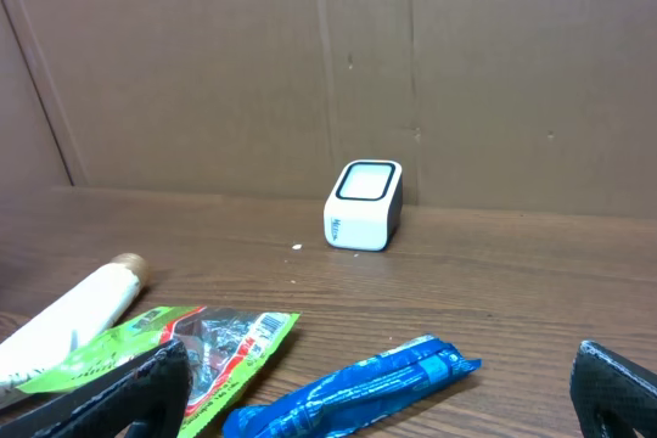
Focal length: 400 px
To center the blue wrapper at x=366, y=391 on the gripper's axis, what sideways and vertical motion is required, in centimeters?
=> left: 0.9; down: 15.2
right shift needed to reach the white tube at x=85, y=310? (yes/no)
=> No
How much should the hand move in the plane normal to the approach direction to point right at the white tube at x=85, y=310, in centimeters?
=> left: 29.4; down: 17.6
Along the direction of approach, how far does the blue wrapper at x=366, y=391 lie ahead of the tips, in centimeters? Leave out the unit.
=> 12.7
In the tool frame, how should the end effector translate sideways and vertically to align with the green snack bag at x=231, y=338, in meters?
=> left: 0.131; down: 0.171
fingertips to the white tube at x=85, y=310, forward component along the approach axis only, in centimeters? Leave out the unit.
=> 24.2
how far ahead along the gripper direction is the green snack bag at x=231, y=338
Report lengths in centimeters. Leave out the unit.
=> 19.9
